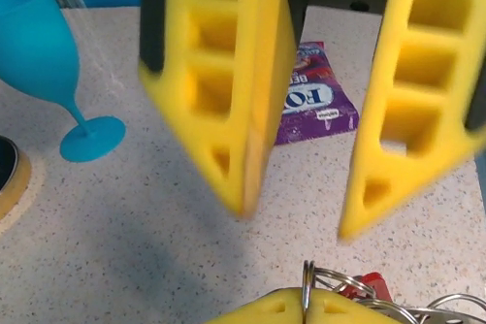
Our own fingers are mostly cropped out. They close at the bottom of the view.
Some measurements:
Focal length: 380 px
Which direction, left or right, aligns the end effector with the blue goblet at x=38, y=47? Left
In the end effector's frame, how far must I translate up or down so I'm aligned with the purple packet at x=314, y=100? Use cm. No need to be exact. Down: 4 cm
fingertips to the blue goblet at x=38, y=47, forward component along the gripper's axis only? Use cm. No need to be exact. 26 cm
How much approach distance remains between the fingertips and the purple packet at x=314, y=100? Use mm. 327 mm
